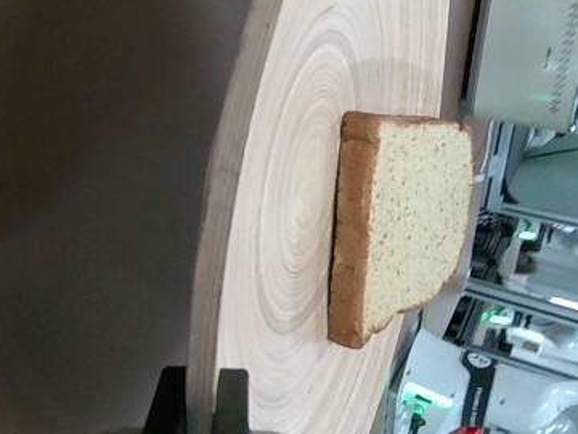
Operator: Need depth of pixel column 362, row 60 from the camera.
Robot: 259 mm
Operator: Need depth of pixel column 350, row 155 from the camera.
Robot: 263 mm
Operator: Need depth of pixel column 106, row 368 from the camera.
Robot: 311 mm
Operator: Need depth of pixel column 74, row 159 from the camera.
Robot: 252 mm
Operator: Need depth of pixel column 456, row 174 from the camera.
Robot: 341 mm
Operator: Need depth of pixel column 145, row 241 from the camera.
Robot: 314 mm
